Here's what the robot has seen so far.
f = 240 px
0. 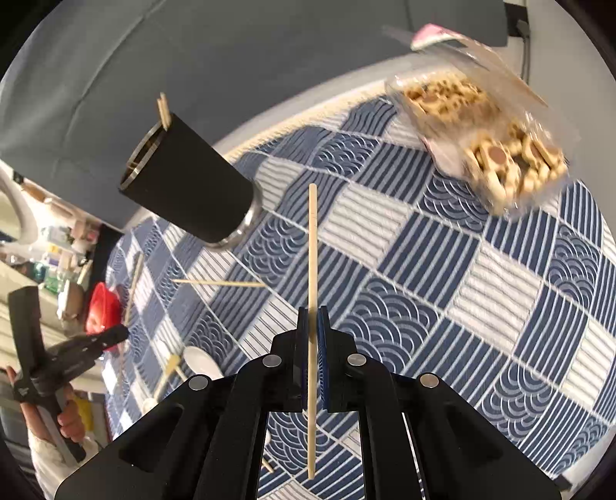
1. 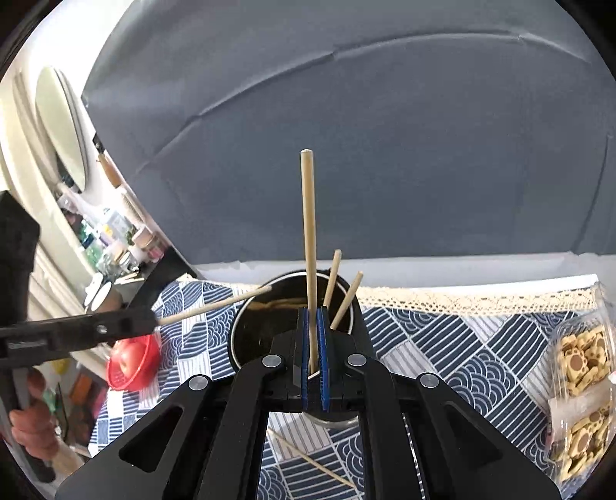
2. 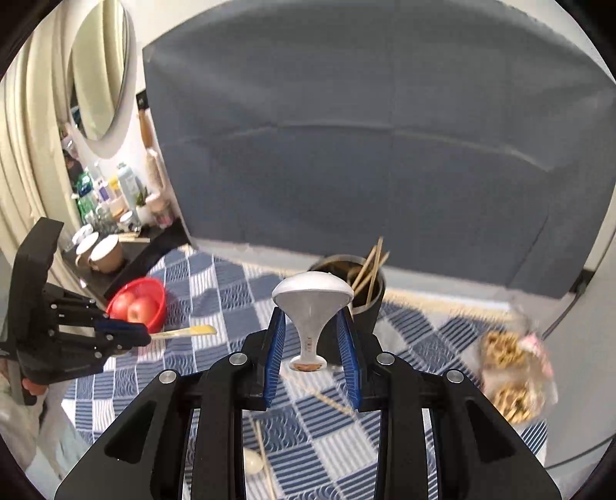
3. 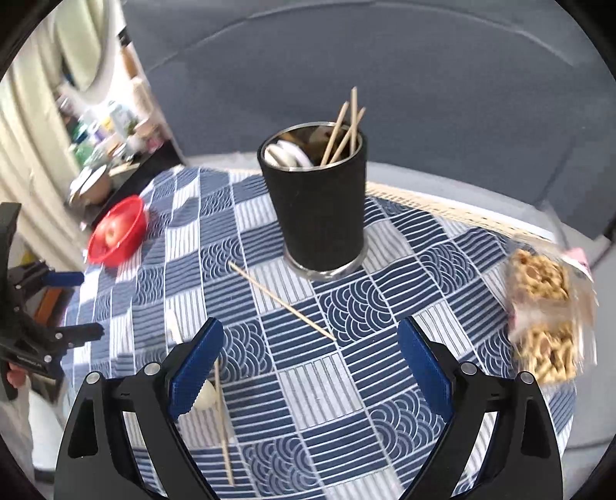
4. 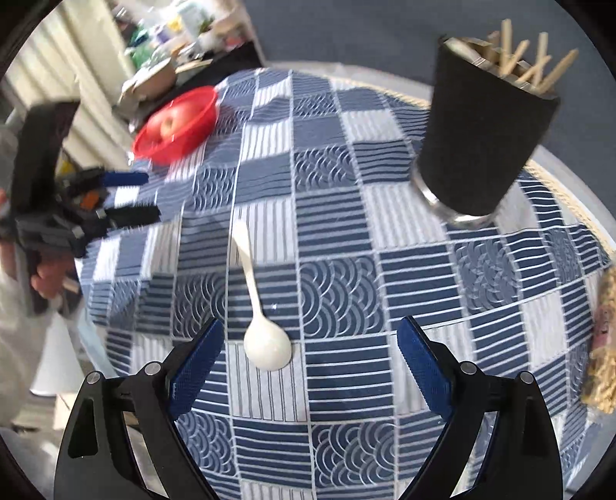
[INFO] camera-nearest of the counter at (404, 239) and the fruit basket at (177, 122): The counter.
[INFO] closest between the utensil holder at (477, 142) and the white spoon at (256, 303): The utensil holder.
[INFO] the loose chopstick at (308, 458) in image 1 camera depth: 20.1 cm.
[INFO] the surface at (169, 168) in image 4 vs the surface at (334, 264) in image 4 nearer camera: The surface at (334, 264) in image 4.
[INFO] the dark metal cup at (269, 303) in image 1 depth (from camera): 20.6 cm.
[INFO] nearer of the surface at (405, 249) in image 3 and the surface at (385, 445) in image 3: The surface at (385, 445) in image 3.
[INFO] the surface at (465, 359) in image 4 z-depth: 15.7 cm.
